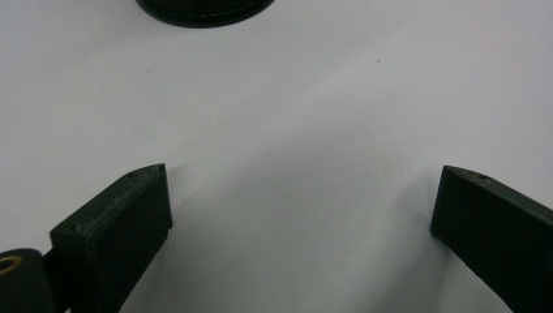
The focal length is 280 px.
(1) What's the range from the camera to the spot at (227,107)?
Solution: 12.4 cm.
(2) What's the range from the camera to the spot at (275,125)?
Solution: 12.0 cm.
(3) What's the range from the camera to the spot at (200,17)?
Solution: 14.3 cm.
(4) What's the range from the camera to the spot at (85,200)?
Solution: 10.7 cm.
